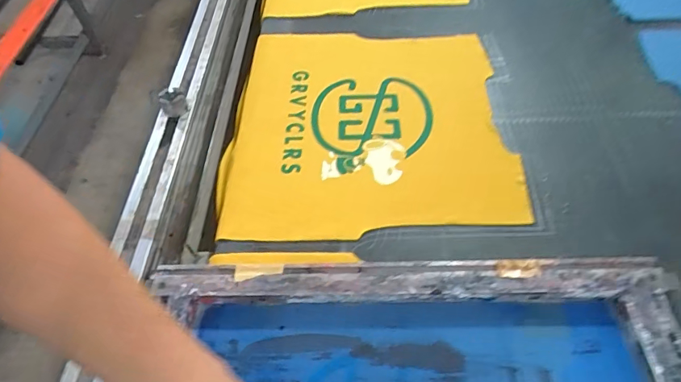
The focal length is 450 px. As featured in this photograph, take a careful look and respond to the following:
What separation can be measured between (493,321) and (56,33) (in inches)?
91.82

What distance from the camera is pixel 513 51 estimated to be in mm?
813

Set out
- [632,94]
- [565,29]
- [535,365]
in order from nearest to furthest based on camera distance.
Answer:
[535,365] → [632,94] → [565,29]

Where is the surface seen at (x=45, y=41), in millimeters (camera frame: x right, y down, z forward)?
(-1343, -682, 2048)

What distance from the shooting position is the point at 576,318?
1.641 ft

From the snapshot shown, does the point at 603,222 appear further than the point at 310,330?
Yes

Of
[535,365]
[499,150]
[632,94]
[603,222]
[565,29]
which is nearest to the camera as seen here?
[535,365]

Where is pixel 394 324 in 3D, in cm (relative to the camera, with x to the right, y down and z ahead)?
(6.0, 14.9, 50.3)

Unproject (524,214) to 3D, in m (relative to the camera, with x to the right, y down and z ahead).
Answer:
(0.242, 0.031, 0.590)

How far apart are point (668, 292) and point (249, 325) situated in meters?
0.463

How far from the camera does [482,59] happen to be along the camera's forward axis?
797 millimetres

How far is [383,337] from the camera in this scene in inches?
19.53

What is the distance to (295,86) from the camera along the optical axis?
0.770m

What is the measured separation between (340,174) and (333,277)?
0.586 ft

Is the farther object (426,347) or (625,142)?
(625,142)

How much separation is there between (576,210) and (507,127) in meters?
0.173

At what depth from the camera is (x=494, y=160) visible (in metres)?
0.653

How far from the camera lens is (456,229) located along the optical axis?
0.579 metres

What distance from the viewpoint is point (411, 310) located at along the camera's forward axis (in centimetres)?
51.2

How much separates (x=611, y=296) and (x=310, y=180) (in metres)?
0.393

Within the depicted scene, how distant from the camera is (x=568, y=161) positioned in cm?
65.0

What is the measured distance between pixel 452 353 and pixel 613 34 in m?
0.708
